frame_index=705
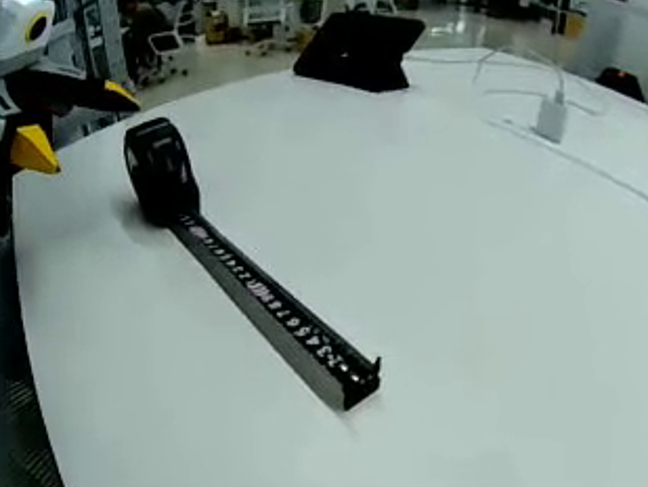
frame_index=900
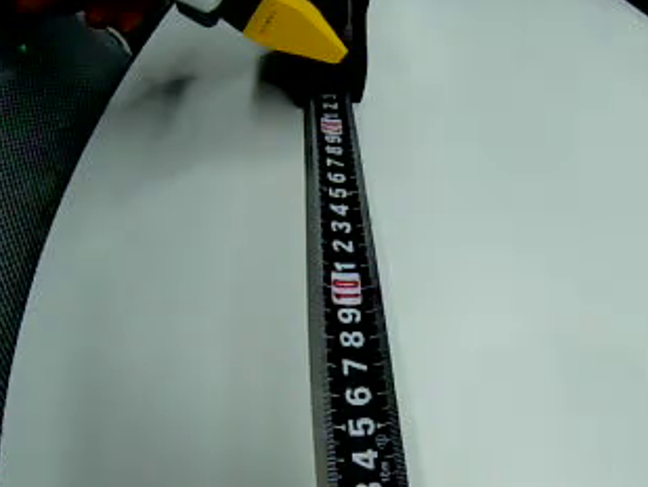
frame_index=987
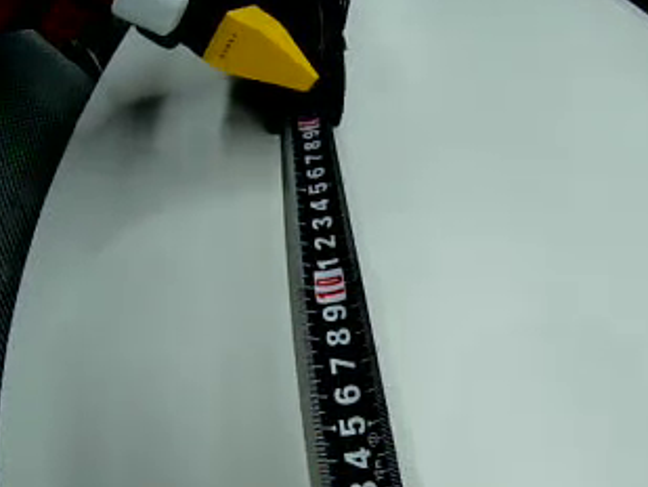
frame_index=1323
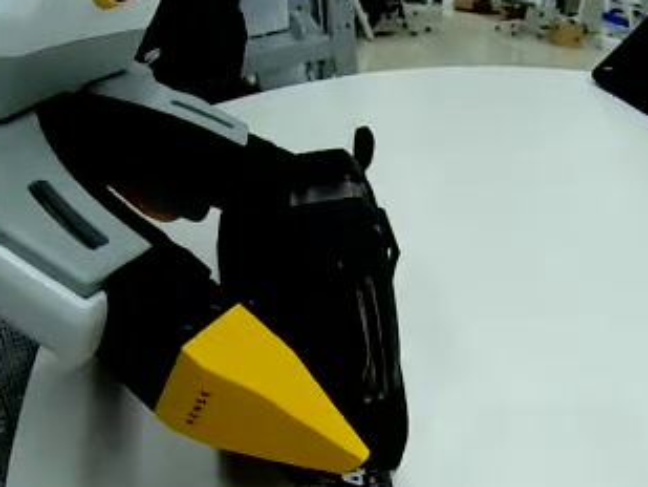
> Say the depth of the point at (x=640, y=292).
184 millimeters
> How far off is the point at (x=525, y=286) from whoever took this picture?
201 millimeters
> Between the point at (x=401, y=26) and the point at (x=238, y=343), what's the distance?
4073 millimeters
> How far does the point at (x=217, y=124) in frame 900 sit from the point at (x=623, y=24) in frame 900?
370 millimeters
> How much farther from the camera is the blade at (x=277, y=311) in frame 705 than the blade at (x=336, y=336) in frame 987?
124 millimeters
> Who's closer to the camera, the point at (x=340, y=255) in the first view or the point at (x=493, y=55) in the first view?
The point at (x=340, y=255) in the first view
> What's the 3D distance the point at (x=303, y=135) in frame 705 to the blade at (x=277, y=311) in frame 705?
282 millimeters
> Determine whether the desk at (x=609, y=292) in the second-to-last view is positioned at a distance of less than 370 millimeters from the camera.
Yep
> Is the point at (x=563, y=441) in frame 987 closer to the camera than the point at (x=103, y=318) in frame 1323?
Nope
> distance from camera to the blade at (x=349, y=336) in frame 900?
144 millimeters
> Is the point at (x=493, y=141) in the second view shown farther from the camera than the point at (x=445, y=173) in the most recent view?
Nope
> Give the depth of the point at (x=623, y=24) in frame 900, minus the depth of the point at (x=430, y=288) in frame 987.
159 millimeters
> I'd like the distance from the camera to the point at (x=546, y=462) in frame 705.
173 millimeters
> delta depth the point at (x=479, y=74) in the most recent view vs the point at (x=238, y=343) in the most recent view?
388 millimeters
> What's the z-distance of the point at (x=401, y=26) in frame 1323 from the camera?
3599 millimeters
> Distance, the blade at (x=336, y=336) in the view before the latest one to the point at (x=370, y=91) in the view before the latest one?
158 millimeters
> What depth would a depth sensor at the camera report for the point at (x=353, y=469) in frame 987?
106 millimeters
